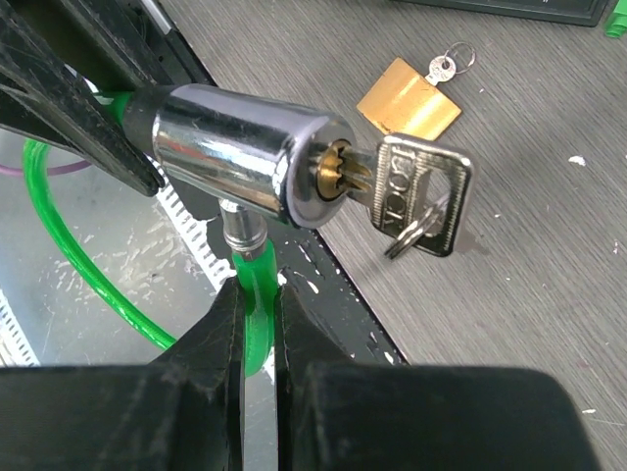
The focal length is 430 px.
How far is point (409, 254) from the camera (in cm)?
35.5
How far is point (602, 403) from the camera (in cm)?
30.6
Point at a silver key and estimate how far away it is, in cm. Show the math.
Pixel: (441, 68)
Edges: (429, 82), (451, 59)
Apparent size = sqrt((451 - 429)^2 + (82 - 59)^2) = 32 px
Physical size ≈ 2.3 cm
Distance from the camera = focal length * physical size / apparent size = 430 * 2.3 / 32 = 30.9 cm
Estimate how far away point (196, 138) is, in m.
0.083
